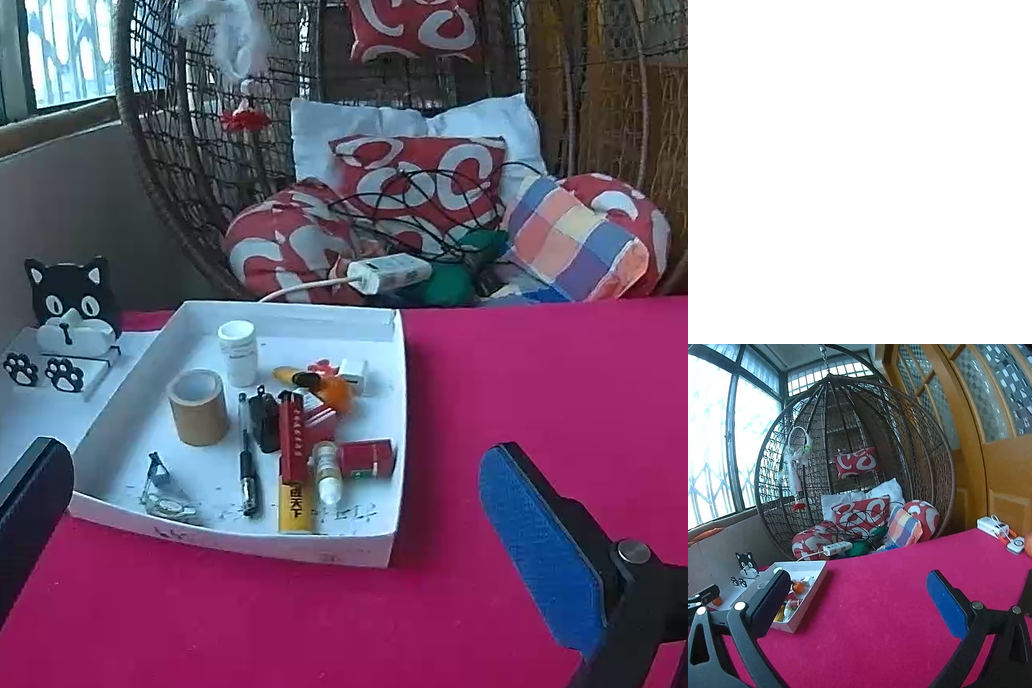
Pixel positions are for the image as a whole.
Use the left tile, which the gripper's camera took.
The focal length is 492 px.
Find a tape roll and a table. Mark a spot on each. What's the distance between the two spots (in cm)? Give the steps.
Tape roll: at (199, 407), depth ~ 39.7 cm
Table: at (601, 429), depth ~ 37.4 cm
Offset across the image ~ 36.7 cm
Depth offset = 39.7 - 37.4 = 2.3 cm
Distance = sqrt(offset across the image**2 + depth offset**2) = sqrt(36.7**2 + 2.3**2) = 36.8 cm
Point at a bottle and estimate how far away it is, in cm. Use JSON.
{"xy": [238, 351], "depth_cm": 46.8}
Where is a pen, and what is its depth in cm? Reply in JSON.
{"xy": [248, 462], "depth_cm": 38.7}
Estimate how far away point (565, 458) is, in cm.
35.5
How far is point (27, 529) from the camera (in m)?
0.080
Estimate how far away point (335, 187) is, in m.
0.964
